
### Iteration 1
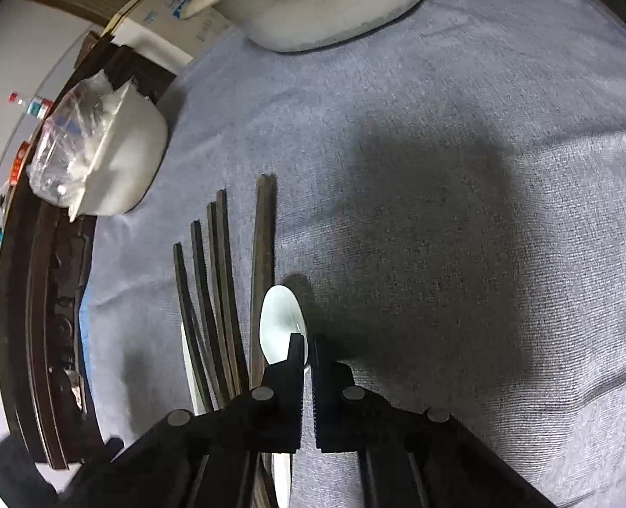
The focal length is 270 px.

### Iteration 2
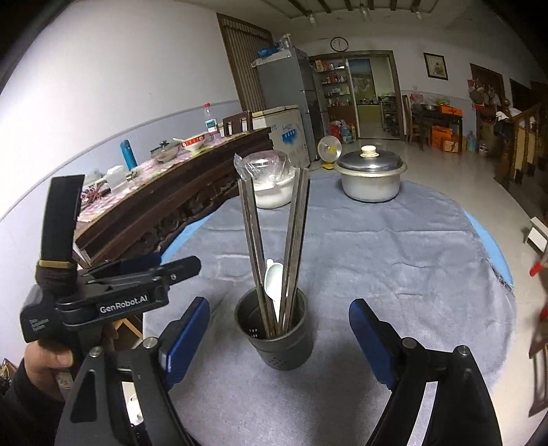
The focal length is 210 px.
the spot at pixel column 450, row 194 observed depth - 161.2 cm.
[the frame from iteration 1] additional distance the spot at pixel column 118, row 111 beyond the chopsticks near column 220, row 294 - 3.0 cm.
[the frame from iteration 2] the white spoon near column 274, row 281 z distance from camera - 23.8 cm.
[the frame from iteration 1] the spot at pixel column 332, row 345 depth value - 12.4 cm.
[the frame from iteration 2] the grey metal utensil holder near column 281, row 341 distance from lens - 19.7 cm.
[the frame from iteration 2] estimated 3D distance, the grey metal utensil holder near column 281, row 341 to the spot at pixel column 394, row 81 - 494.7 cm.
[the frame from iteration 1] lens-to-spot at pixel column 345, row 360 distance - 11.9 cm.
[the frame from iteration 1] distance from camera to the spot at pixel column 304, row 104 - 16.5 cm.
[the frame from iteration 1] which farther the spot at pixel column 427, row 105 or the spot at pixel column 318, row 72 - The spot at pixel column 318, row 72.
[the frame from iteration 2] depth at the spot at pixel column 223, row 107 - 202.4 cm.
